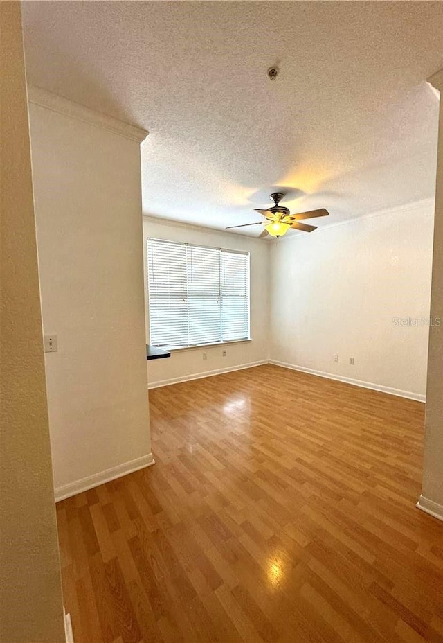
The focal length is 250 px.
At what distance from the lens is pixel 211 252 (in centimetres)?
457

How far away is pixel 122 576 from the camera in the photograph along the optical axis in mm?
1221

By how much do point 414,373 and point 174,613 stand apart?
3.70m

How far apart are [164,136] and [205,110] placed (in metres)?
0.45

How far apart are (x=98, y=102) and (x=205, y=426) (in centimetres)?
284

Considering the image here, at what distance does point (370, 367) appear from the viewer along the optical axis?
3871 mm

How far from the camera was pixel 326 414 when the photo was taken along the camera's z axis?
9.78ft

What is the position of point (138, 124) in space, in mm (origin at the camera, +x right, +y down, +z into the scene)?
(-596, -1419, 1830)

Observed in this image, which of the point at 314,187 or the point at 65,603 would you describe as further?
the point at 314,187

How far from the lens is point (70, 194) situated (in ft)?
5.52

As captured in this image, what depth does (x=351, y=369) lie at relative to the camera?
13.5ft

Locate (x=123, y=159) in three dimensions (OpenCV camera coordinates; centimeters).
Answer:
(-72, -119, 187)

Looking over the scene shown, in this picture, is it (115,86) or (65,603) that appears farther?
(115,86)

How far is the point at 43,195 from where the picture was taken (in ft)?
5.23

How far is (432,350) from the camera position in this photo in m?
1.54

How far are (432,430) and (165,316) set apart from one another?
3469 millimetres

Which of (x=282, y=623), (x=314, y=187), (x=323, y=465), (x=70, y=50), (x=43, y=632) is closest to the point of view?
(x=43, y=632)

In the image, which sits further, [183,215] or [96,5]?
[183,215]

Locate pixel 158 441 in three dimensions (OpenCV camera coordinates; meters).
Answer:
(-0.61, 1.16, 2.45)

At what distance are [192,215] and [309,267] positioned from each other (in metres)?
2.30

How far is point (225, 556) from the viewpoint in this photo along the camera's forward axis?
4.32ft

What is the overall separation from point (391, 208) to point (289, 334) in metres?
2.60

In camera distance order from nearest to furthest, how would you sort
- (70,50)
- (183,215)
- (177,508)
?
(70,50)
(177,508)
(183,215)
